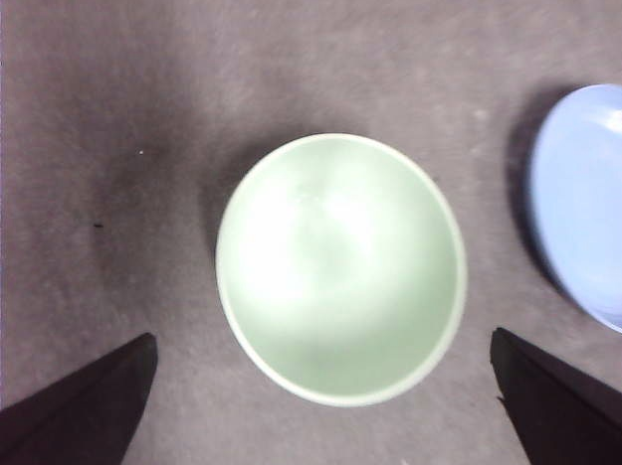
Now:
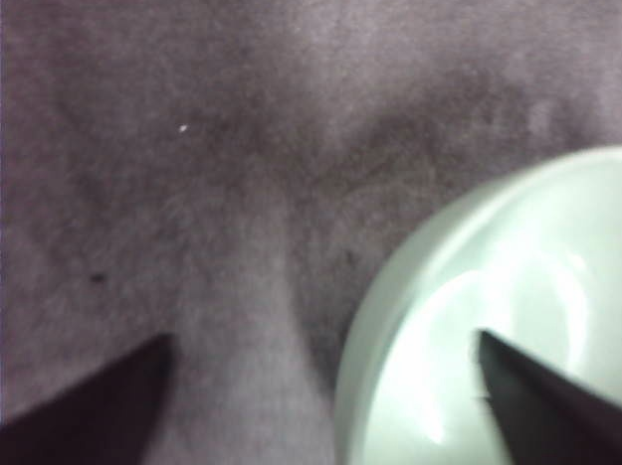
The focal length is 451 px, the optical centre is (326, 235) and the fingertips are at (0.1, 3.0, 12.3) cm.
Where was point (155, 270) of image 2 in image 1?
[129, 221]
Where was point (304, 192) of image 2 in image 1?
[207, 182]
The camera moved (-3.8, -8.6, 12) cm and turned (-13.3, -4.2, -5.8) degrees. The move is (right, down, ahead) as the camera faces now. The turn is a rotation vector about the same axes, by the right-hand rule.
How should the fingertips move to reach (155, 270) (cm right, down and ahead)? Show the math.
Same point in image 1: (129, 221)
Lens distortion: small
Without the rotation = (129, 221) rotated by (13.3, 4.2, 5.8) degrees = (168, 97)
Shift in y = 97 − 270 = -173 px
Pixels from centre = 97 − 235 = -138 px
Depth = (focal length × move down − pixels from centre × move ahead) / shift = (451 × (-8.6) − (-138) × 12) / (-173) = (-3878.6 − (-1656)) / (-173) = -2222.6 / (-173) = 12.8 cm
Right of the camera = (x − centre x) × depth / focal length = (155 − 326) × 12.8 / 451 = -4.9 cm
Down from the camera = (y − centre y) × depth / focal length = (270 − 235) × 12.8 / 451 = 1.0 cm
Offset = (right, down, depth) − fingertips = (-4.9, 1.0, 12.8) − (0.1, 3.0, 12.3) = (-5.0, -2.0, 0.5) cm
Between the fingers? maybe
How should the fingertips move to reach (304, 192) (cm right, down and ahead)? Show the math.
Same point in image 1: (207, 182)
Lens distortion: small
Without the rotation = (207, 182) rotated by (13.3, 4.2, 5.8) degrees = (248, 62)
Shift in y = 62 − 192 = -130 px
Pixels from centre = 62 − 235 = -173 px
Depth = (focal length × move down − pixels from centre × move ahead) / shift = (451 × (-8.6) − (-173) × 12) / (-130) = (-3878.6 − (-2076)) / (-130) = -1802.6 / (-130) = 13.9 cm
Right of the camera = (x − centre x) × depth / focal length = (304 − 326) × 13.9 / 451 = -0.7 cm
Down from the camera = (y − centre y) × depth / focal length = (192 − 235) × 13.9 / 451 = -1.3 cm
Offset = (right, down, depth) − fingertips = (-0.7, -1.3, 13.9) − (0.1, 3.0, 12.3) = (-0.8, -4.3, 1.6) cm
Between the fingers? no
